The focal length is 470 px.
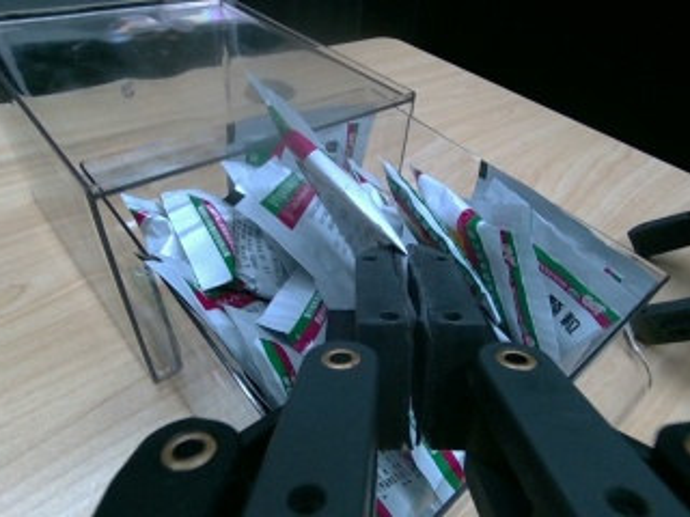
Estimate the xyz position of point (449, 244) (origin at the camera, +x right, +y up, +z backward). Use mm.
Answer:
(35, 5, -157)

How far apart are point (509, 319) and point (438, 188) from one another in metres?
0.06

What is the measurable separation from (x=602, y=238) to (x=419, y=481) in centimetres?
11.2

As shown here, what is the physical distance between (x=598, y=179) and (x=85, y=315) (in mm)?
405

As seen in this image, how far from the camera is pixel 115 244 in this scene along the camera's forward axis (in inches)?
6.34

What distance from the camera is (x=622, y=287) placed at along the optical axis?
152 mm

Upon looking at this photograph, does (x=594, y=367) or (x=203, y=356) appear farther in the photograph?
(x=594, y=367)

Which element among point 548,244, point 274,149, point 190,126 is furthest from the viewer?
point 190,126

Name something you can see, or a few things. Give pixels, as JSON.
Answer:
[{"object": "sachets", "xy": [328, 203]}]

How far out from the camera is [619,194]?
0.39 m

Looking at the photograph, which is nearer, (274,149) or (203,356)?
(203,356)

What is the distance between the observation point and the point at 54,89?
28.3cm

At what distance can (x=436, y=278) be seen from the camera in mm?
94

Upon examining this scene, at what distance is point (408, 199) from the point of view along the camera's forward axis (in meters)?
0.17

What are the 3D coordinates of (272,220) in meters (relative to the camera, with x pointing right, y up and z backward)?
(-0.023, 0.012, -0.152)

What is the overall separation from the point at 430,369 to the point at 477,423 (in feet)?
0.04

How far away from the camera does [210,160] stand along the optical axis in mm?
173

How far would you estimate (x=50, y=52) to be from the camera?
0.27m
